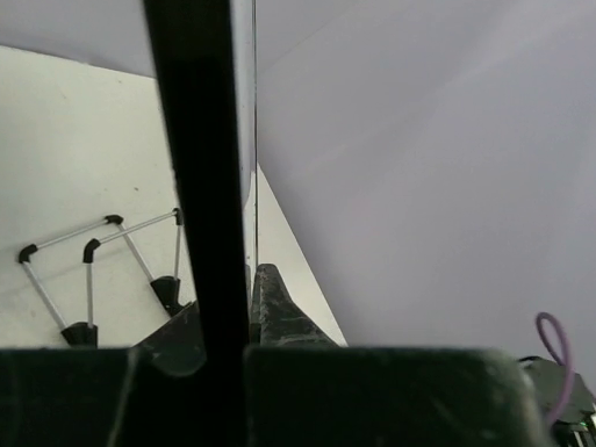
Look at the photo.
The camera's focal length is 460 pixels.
Question: Measured from the camera, is the point at (103, 301) farther than the point at (150, 145)? True or false?
Answer: false

Question: How far into the scene is the point at (324, 93), counting from the camera in cm?
Answer: 97.8 centimeters

Question: What's the camera depth reading for the point at (157, 192) in cm?
Answer: 69.8 centimeters

Question: What's the distance from my viewpoint to the point at (88, 275) in cm?
Answer: 53.2 centimeters

Question: How much deeper does the point at (444, 245) sit in the image than the point at (127, 44) in cm?
Answer: 21.6 centimeters

Question: Now find how far the point at (88, 275) is from the point at (324, 93). (Unit: cm)
Answer: 64.0 centimeters

